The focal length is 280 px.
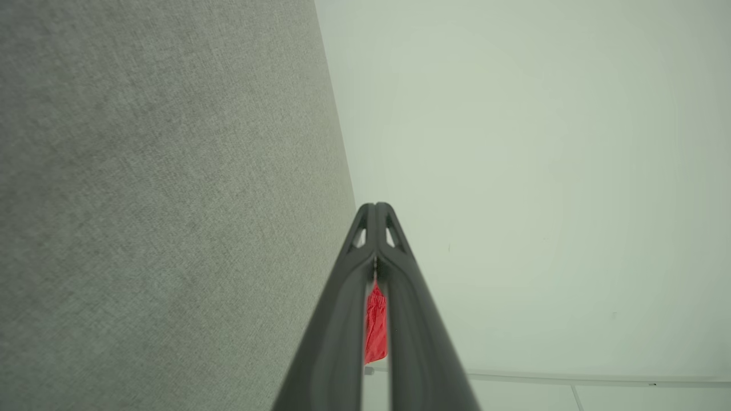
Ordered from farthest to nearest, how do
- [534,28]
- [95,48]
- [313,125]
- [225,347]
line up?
1. [534,28]
2. [313,125]
3. [225,347]
4. [95,48]

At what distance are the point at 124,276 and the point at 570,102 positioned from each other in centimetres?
63.8

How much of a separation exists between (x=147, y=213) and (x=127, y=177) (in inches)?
0.79

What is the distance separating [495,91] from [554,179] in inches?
9.04

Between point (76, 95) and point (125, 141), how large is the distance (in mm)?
25

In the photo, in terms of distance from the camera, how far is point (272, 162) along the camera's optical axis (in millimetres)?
236

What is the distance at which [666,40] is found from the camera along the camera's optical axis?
1.358ft

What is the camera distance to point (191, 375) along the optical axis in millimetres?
165

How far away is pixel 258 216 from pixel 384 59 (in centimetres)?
41.0

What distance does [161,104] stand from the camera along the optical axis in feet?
0.457

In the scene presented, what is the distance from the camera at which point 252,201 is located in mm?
211

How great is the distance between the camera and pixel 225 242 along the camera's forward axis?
18.5cm

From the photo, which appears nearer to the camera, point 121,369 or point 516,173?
point 121,369

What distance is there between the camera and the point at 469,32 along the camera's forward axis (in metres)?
0.464

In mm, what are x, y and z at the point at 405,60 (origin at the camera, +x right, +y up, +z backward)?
(73, 241, -505)

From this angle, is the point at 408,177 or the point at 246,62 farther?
the point at 408,177

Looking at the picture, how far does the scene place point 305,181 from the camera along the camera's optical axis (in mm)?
298

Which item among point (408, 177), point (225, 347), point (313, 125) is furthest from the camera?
point (408, 177)

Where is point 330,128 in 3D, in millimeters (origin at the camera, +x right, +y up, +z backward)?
(-46, 88, -377)

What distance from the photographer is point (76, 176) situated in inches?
4.16

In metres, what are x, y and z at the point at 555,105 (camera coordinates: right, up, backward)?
(0.346, 0.161, -0.499)

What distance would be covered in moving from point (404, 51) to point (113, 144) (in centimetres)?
48.0

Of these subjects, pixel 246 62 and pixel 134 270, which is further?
pixel 246 62
